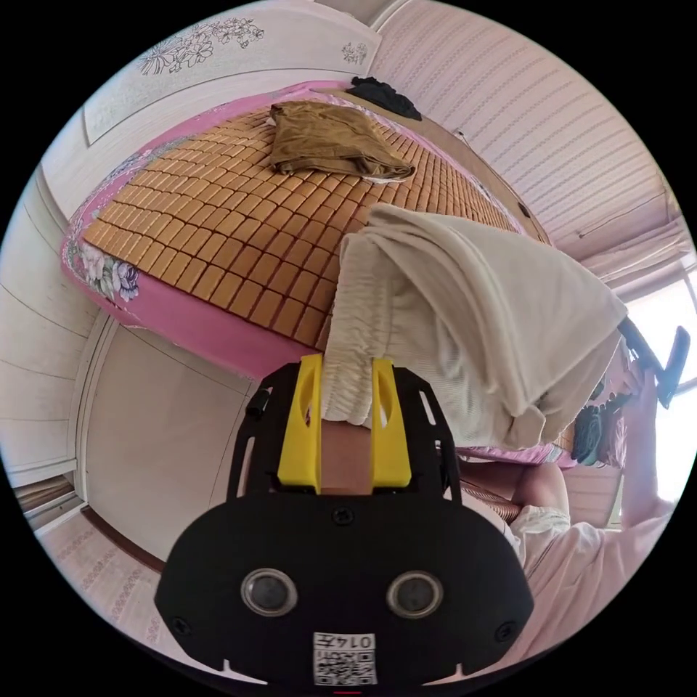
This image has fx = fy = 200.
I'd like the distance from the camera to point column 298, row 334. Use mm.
204 millimetres
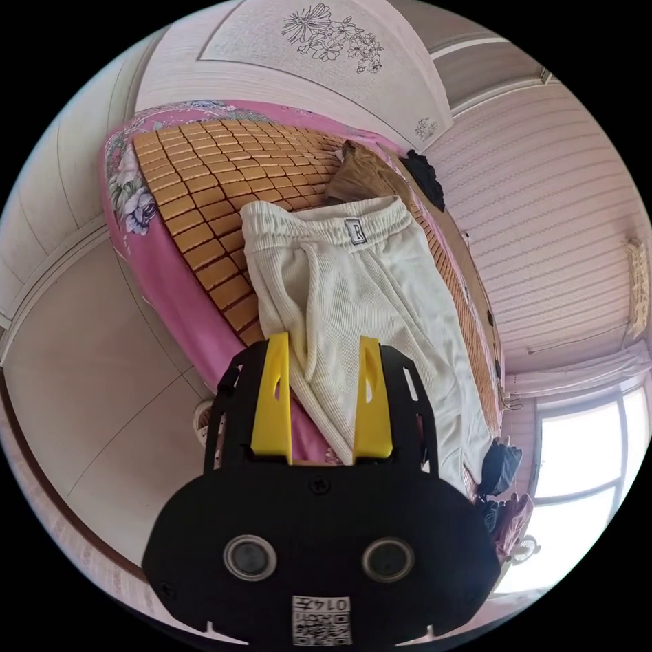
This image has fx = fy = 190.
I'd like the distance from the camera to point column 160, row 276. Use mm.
147 millimetres
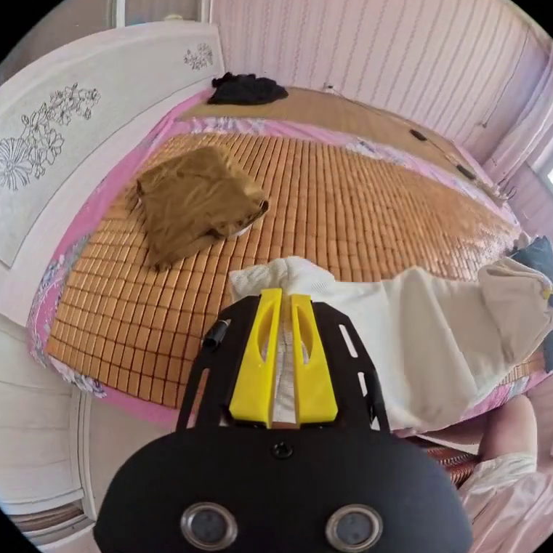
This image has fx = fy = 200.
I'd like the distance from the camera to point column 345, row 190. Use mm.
539 millimetres
